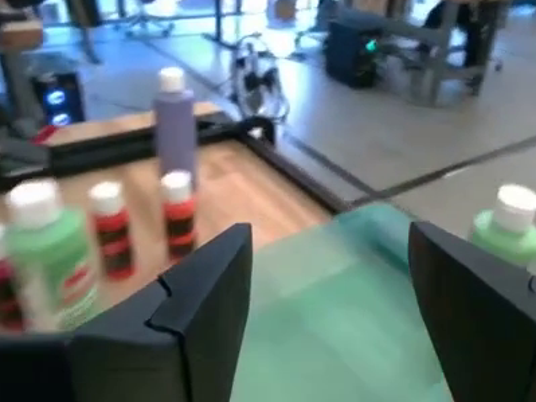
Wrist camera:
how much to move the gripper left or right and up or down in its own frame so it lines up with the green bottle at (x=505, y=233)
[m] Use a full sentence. To line the gripper up with the green bottle at (x=505, y=233) in its own frame, it should move 0.137 metres right and 0.096 metres down.
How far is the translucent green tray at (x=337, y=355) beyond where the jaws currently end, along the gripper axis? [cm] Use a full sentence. The approach-axis offset between the TCP and the translucent green tray at (x=337, y=355) is 20.0 centimetres.
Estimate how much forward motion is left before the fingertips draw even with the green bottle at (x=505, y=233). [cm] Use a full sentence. The fingertips would come level with the green bottle at (x=505, y=233) after a forward move of 17.8 centimetres.
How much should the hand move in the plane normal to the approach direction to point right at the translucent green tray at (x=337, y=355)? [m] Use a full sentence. To center the translucent green tray at (x=337, y=355) on the tool axis, the gripper moves 0.023 metres right and 0.228 metres down.
